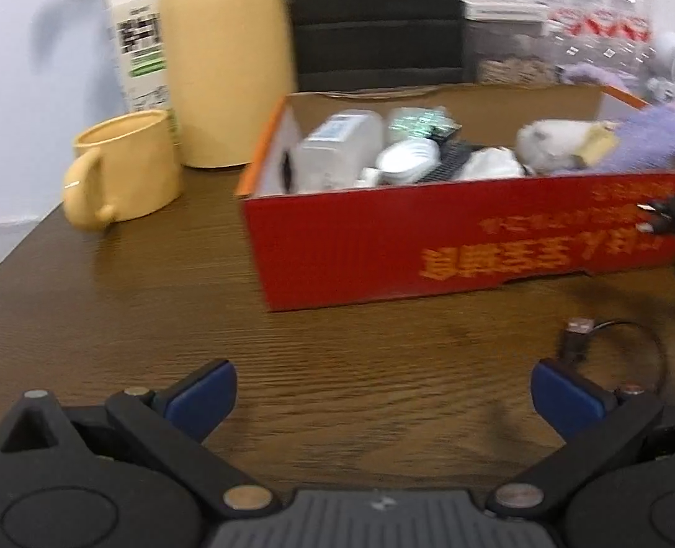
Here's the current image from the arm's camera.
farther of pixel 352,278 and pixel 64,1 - pixel 64,1
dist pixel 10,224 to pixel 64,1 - 491 mm
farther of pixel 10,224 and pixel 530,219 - pixel 10,224
